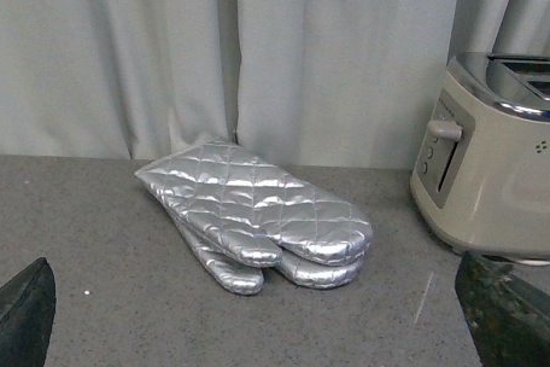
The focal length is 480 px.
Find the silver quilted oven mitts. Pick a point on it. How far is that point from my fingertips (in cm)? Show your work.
Where the fingertips would meet: pixel (253, 268), depth ≈ 10.2 cm
Silver quilted oven mitts: pixel (253, 215), depth ≈ 54.3 cm
Forward = object depth − fingertip depth = 54.3 − 10.2 = 44.1 cm
Right of the fingertips ≈ 4.5 cm
Down from the fingertips ≈ 2.0 cm
Distance = √(forward² + right² + down²) = √(44.1² + 4.5² + 2.0²) = 44.4 cm
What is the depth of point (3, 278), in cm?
48.7
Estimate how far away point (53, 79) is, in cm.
63.3
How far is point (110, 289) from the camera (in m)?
0.481
